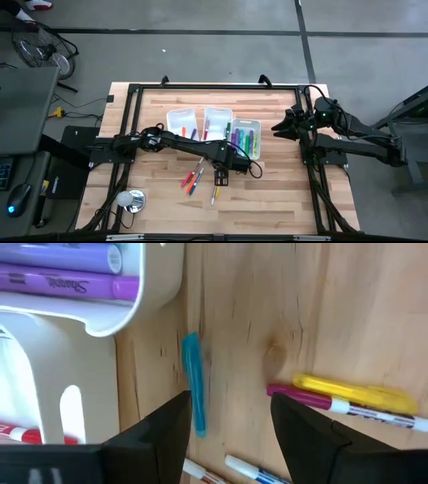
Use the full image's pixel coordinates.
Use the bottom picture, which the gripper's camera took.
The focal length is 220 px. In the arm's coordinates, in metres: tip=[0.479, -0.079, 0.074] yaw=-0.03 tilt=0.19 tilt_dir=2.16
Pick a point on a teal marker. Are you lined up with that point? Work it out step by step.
Teal marker: pixel (194, 383)
Spot straight below the gripper: (237, 375)
Gap right in the picture ~ -0.033 m
Gap up in the picture ~ -0.006 m
Picture right, in the arm's axes = (cos(yaw), sin(yaw)) = (cos(-0.03), sin(-0.03)) = (1.000, -0.030)
Picture up, in the arm's axes = (-sin(yaw), cos(yaw)) = (0.030, 1.000)
Move = gap right * picture right + gap up * picture up = -0.033 * (1.000, -0.030) + (-0.006) * (0.030, 1.000) = (-0.033, -0.005) m
New position = tip + move = (0.479, -0.079) + (-0.033, -0.005) = (0.446, -0.084) m
Distance to move = sqrt((-0.033)**2 + (-0.005)**2) = 0.033 m
Lined up (within 0.02 m)? 0.033 >= 0.02, so no
